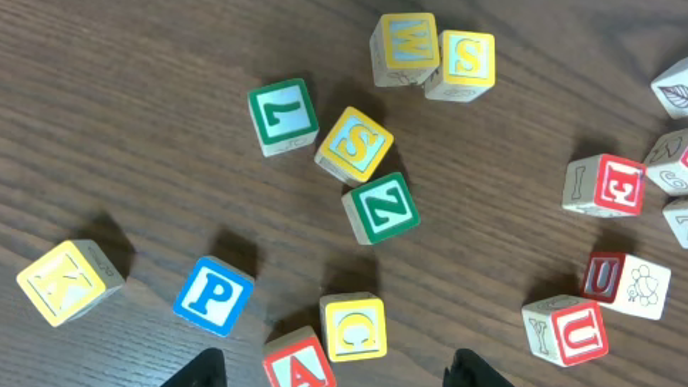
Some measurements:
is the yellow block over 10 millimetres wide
yes

